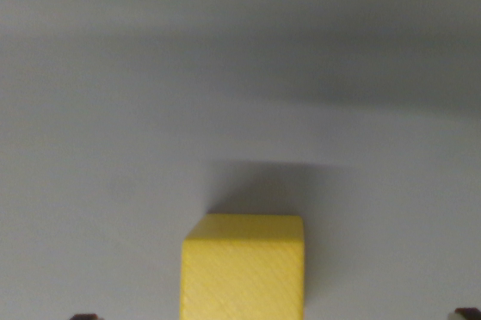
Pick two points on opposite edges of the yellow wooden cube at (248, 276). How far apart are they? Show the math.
Physical size ≈ 4.3 cm
Opposite edges: (181, 276), (304, 276)
Apparent size = 304 − 181 = 123 px
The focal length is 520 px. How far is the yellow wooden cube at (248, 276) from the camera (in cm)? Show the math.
Depth = focal length × physical size / apparent size = 520 × 4.3 / 123 = 18.2 cm
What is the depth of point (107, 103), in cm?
22.4
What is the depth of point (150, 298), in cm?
23.1
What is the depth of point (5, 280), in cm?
23.3
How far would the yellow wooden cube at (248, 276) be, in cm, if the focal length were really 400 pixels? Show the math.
Depth = focal length × physical size / apparent size = 400 × 4.3 / 123 = 14.0 cm
